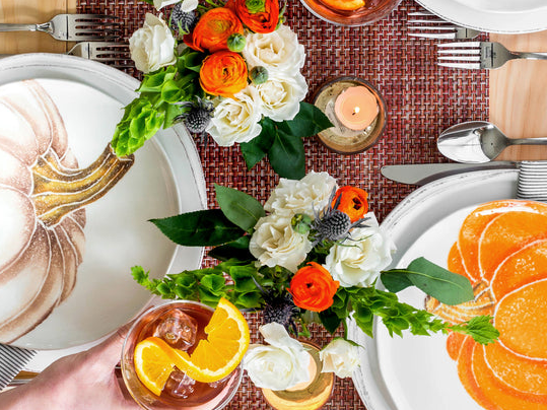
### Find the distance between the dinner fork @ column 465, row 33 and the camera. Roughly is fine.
0.85 metres

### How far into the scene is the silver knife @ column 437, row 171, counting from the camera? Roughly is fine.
0.85 metres

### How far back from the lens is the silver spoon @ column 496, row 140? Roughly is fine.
0.85 metres

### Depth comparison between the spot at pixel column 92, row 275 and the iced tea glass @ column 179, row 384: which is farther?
the spot at pixel column 92, row 275

